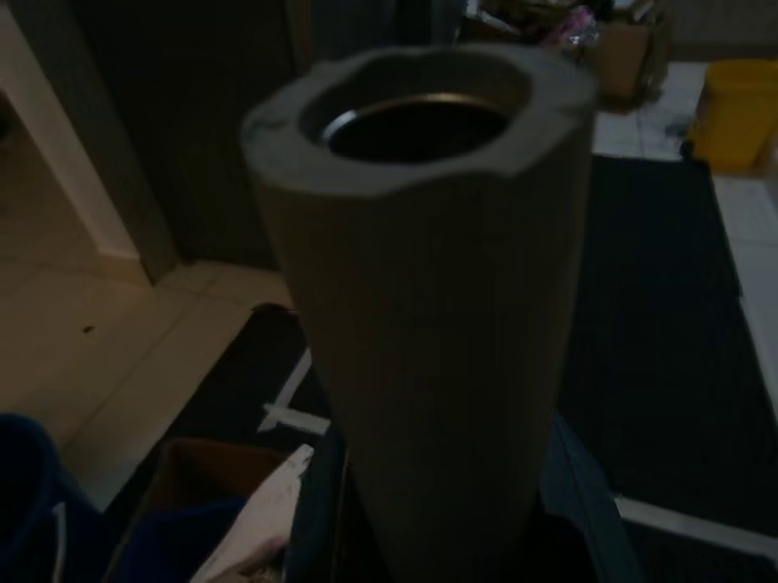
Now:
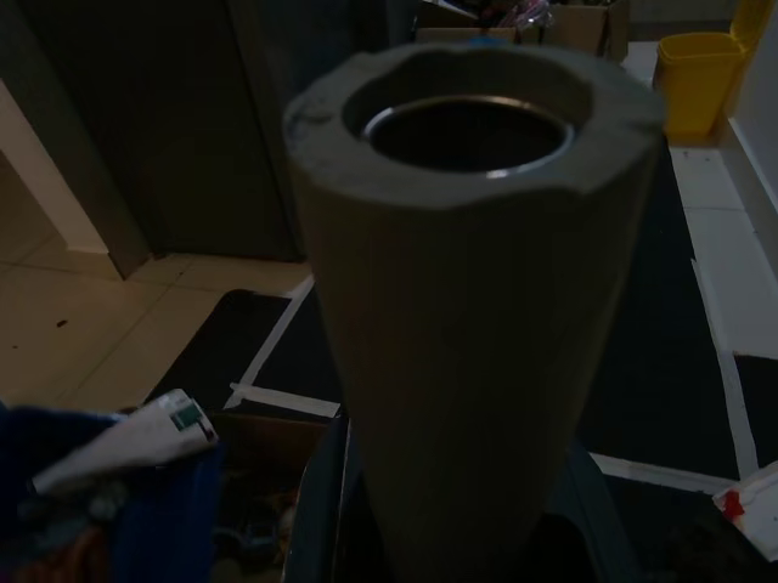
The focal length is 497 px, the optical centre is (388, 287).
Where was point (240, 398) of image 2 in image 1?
[275, 421]
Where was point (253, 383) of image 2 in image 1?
[289, 405]
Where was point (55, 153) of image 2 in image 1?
[94, 158]
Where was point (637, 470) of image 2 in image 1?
[689, 524]
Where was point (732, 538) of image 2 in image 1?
out of view
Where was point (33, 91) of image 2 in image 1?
[77, 95]
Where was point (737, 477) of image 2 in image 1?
out of view
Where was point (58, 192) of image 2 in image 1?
[94, 196]
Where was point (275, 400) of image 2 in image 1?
[308, 424]
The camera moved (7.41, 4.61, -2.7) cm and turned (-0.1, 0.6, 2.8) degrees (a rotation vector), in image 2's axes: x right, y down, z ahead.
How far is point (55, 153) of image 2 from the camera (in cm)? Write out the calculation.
Same point in image 1: (94, 158)
Lens distortion: small
Corrected for the turn = (94, 158) rotated by (0.1, -0.6, -2.8) degrees = (81, 171)
Disparity in x = 81 − 55 = 26 px
Pixels from centre = 81 − 388 = -307 px
Depth = (focal length × move right − pixels from centre × move ahead) / disparity = (497 × 7.41 − (-307) × (-2.7)) / 26 = (3682.77 − 828.9) / 26 = 2853.87 / 26 = 109.8 cm
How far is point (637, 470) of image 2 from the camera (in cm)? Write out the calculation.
Same point in image 1: (689, 524)
Lens distortion: small
Corrected for the turn = (689, 524) rotated by (0.1, -0.6, -2.8) degrees = (693, 507)
Disparity in x = 693 − 637 = 56 px
Pixels from centre = 693 − 388 = 305 px
Depth = (focal length × move right − pixels from centre × move ahead) / disparity = (497 × 7.41 − 305 × (-2.7)) / 56 = (3682.77 − (-823.5)) / 56 = 4506.27 / 56 = 80.5 cm
